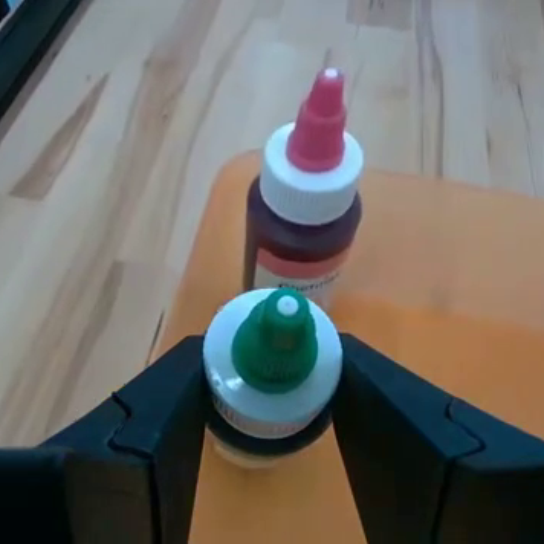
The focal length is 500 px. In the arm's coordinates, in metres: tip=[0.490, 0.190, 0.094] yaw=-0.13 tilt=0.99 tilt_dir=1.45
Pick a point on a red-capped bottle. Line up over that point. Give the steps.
Red-capped bottle: pixel (304, 200)
Going straight down, the gripper lands at: (272, 360)
Gap right in the image: about 0.010 m
Gap up in the image: about 0.045 m
Image right, in the arm's axes = (cos(yaw), sin(yaw)) = (cos(-0.13), sin(-0.13)) = (0.992, -0.130)
Image up, in the arm's axes = (-sin(yaw), cos(yaw)) = (0.130, 0.992)
Move = gap right * image right + gap up * image up = 0.010 * (0.992, -0.130) + 0.045 * (0.130, 0.992) = (0.016, 0.043) m
Goal = tip + move = (0.490, 0.190) + (0.016, 0.043) = (0.506, 0.233) m
Length of the move = sqrt(0.016^2 + 0.043^2) = 0.046 m
Lined up before the move (within 0.02 m)? 0.046 >= 0.02, so no
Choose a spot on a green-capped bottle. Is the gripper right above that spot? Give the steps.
Green-capped bottle: pixel (271, 369)
Going straight down, the gripper lands at: (272, 360)
Gap right in the image: about -0.003 m
Gap up in the image: about -0.011 m
Image right, in the arm's axes = (cos(yaw), sin(yaw)) = (cos(-0.13), sin(-0.13)) = (0.992, -0.130)
Image up, in the arm's axes = (-sin(yaw), cos(yaw)) = (0.130, 0.992)
Move = gap right * image right + gap up * image up = -0.003 * (0.992, -0.130) + (-0.011) * (0.130, 0.992) = (-0.004, -0.011) m
Goal = tip + move = (0.490, 0.190) + (-0.004, -0.011) = (0.486, 0.179) m
Length of the move = sqrt((-0.004)^2 + (-0.011)^2) = 0.012 m
Lined up (within 0.02 m)? 0.012 < 0.02, so yes
